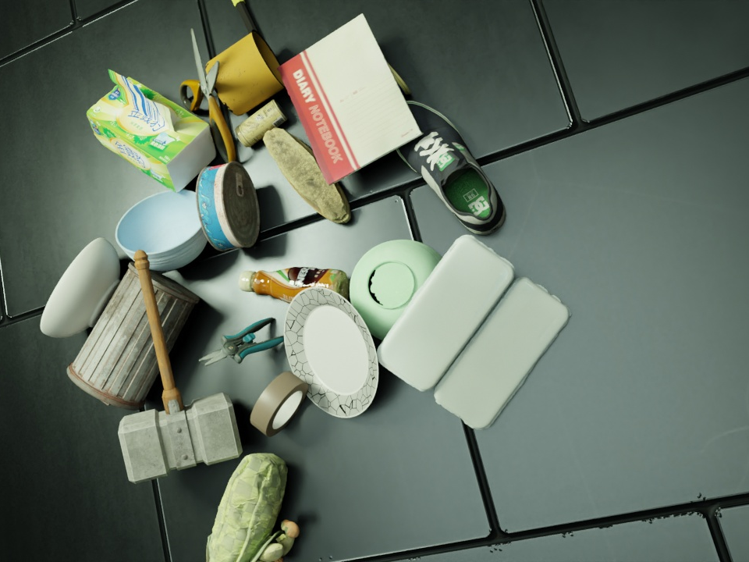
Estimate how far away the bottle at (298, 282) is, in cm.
106.3
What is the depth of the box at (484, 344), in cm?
93.8
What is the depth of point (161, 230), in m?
1.090
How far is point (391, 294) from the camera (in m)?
0.958
